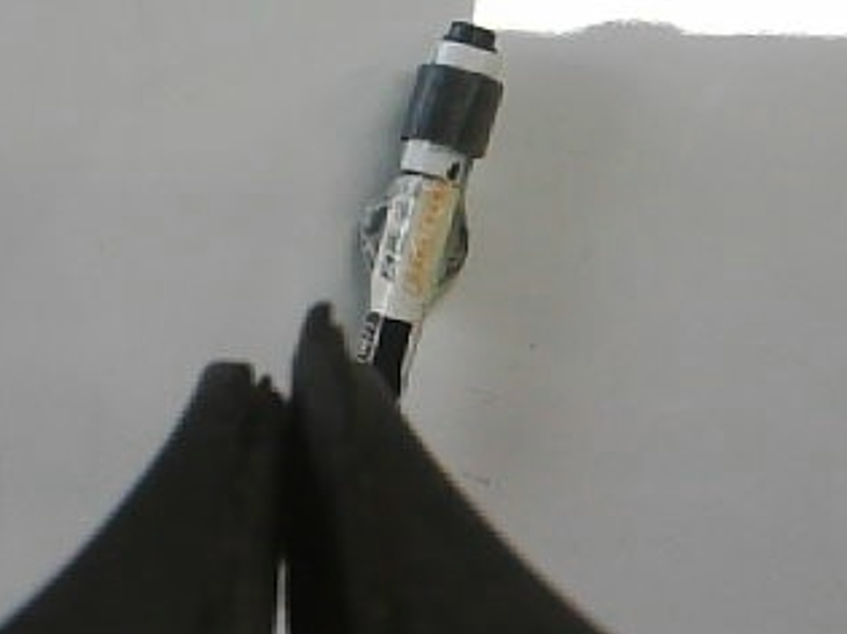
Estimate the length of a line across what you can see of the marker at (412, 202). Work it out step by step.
Real size: about 2.2 cm
Endpoints: (384, 196), (463, 215)
Size in the image = sqrt((463 - 384)^2 + (215 - 196)^2) = 81 px
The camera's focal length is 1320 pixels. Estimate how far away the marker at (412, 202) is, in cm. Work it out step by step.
Distance = focal length * real size / size in the image = 1320 * 2.2 / 81 = 35.9 cm
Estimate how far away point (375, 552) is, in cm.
8.7
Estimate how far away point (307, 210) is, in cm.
37.5
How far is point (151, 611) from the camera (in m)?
0.078
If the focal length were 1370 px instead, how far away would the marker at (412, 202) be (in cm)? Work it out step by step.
Distance = focal length * real size / size in the image = 1370 * 2.2 / 81 = 37.2 cm
